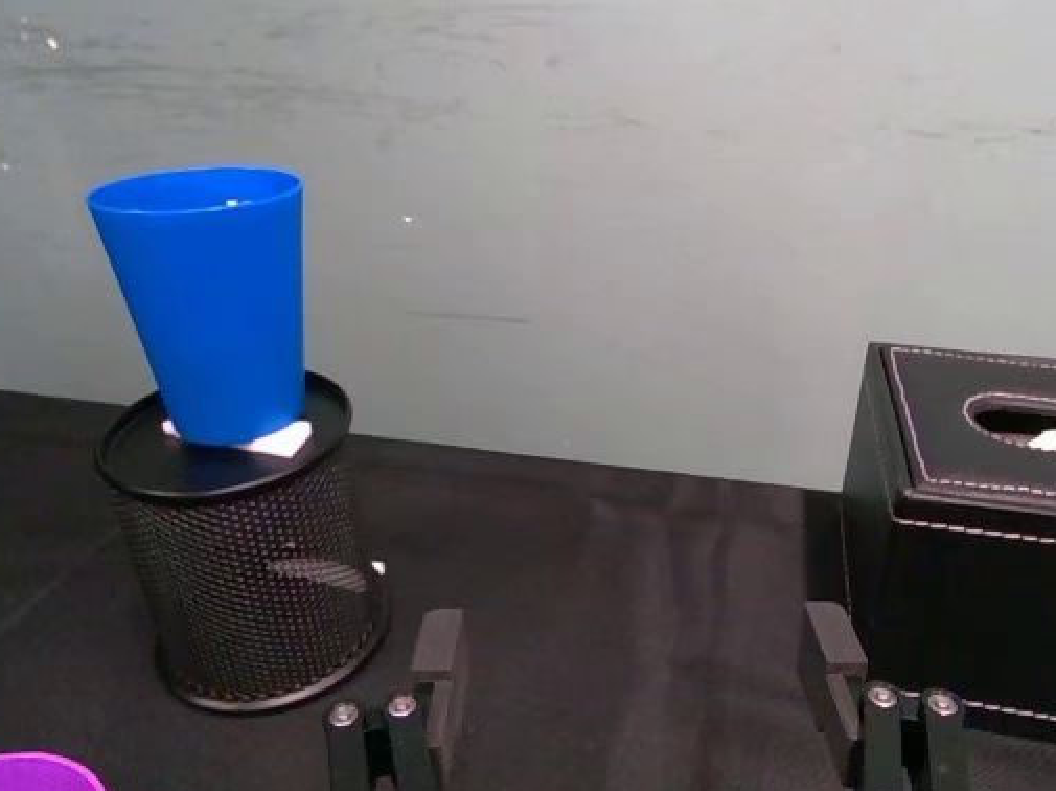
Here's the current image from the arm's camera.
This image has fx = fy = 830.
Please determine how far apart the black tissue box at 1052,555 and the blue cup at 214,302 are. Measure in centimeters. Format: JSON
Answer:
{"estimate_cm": 26.9}
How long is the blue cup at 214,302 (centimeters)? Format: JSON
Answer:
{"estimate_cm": 9.3}
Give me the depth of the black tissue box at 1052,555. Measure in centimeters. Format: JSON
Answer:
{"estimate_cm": 25.6}
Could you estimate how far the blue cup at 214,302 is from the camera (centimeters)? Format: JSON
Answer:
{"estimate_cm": 24.4}
